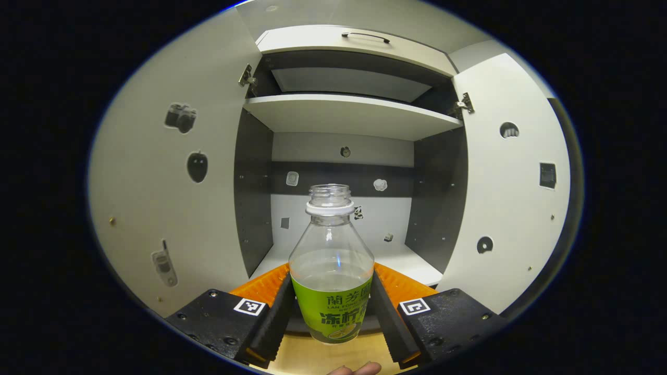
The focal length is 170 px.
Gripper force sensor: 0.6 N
Which object lies further away from the lens, the surface at (422, 287) or the surface at (197, 183)? The surface at (197, 183)
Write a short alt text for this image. A gripper's wide-angle view of a clear bottle with a green label in front of an open cabinet.
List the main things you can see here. Bottle, open cabinet, shelf, stickers, gripper jaws, square markers, fingertips
Is it the surface at (238, 137) or the surface at (218, 248) that's closer to the camera? The surface at (218, 248)
I'm trying to tell which is farther from the camera, the bottle at (331, 260) or the open cabinet at (350, 111). The open cabinet
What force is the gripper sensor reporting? The gripper force sensor reports 0.6 N.
Tell me the distance from the viewpoint to the surface at (460, 111). Approximately 10.2 inches
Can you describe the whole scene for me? A fisheye view shows a clear, capless bottle with a green label between the jaws of a gripper. Behind it is a cabinet with both white doors open, a shelf inside and small stickers on the doors and back. Some fingertips show at the bottom edge.
